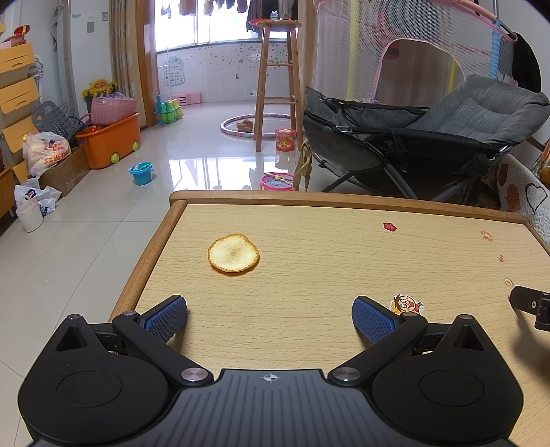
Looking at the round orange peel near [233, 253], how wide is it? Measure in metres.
It's about 0.040 m across.
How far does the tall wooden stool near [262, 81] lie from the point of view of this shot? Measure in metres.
Looks like 1.463 m.
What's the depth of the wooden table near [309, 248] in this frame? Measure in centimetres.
Its depth is about 21.6 cm.
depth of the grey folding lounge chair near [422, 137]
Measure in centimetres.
Depth: 48.4 cm.
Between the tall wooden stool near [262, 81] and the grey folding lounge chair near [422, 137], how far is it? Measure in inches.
roughly 51.9 in
